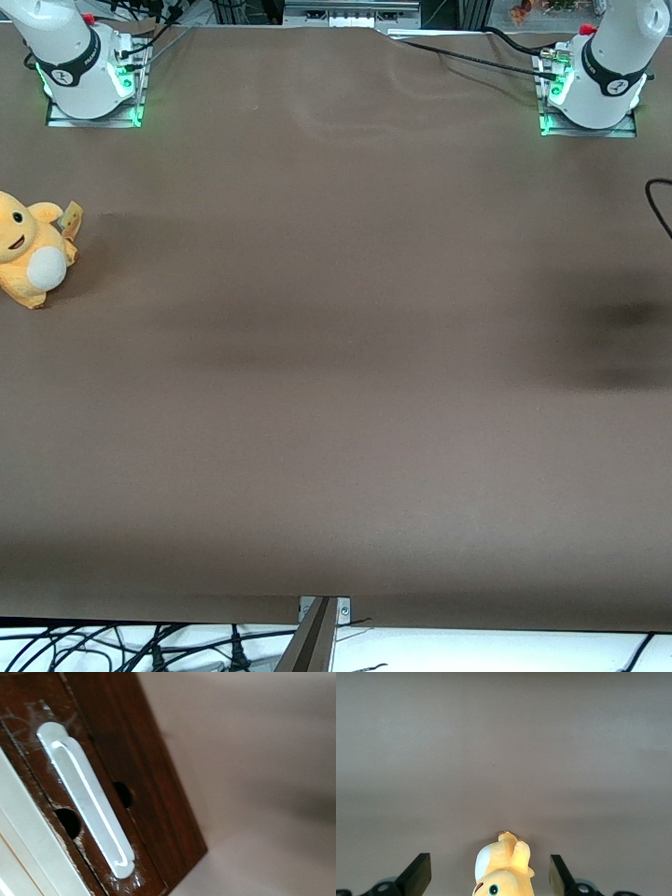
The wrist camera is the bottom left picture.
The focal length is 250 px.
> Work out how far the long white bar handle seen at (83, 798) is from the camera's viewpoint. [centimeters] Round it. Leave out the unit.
30
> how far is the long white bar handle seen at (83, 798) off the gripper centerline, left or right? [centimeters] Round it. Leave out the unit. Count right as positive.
-12
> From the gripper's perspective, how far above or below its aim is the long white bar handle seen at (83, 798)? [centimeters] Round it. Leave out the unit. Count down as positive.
-4
